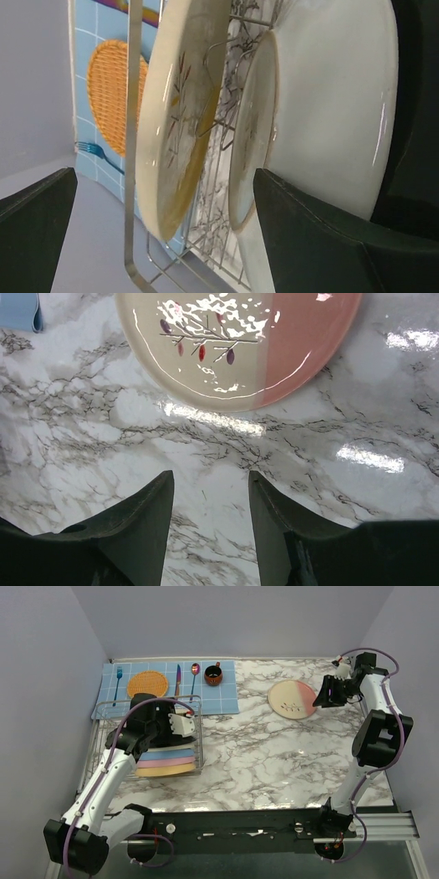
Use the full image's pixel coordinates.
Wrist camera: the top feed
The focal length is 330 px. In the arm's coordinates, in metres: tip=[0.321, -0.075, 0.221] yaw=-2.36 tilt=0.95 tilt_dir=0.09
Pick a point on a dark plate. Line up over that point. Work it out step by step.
Dark plate: at (420, 55)
Going straight down, the gripper lands at: (255, 139)
Gap right in the picture: about 0.078 m
Gap up in the picture: about 0.055 m
Picture right, in the arm's axes = (cos(yaw), sin(yaw)) = (cos(-2.36), sin(-2.36)) = (-0.710, -0.704)
Picture up, in the arm's axes = (-sin(yaw), cos(yaw)) = (0.704, -0.710)
Move = gap right * picture right + gap up * picture up = 0.078 * (-0.710, -0.704) + 0.055 * (0.704, -0.710) = (-0.017, -0.094) m
Goal = tip + move = (0.321, -0.075) + (-0.017, -0.094) = (0.304, -0.169) m
Distance to move = sqrt((-0.017)^2 + (-0.094)^2) = 0.096 m
Lined up to begin with (within 0.02 m)? 0.096 >= 0.02, so no
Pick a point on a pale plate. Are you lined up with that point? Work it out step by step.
Pale plate: at (334, 80)
Going straight down, the gripper lands at: (255, 139)
Gap right in the picture: about 0.052 m
Gap up in the picture: about 0.044 m
Picture right, in the arm's axes = (cos(yaw), sin(yaw)) = (cos(-2.36), sin(-2.36)) = (-0.710, -0.704)
Picture up, in the arm's axes = (-sin(yaw), cos(yaw)) = (0.704, -0.710)
Move = gap right * picture right + gap up * picture up = 0.052 * (-0.710, -0.704) + 0.044 * (0.704, -0.710) = (-0.006, -0.068) m
Goal = tip + move = (0.321, -0.075) + (-0.006, -0.068) = (0.315, -0.143) m
Distance to move = sqrt((-0.006)^2 + (-0.068)^2) = 0.068 m
Lined up (within 0.02 m)? 0.068 >= 0.02, so no
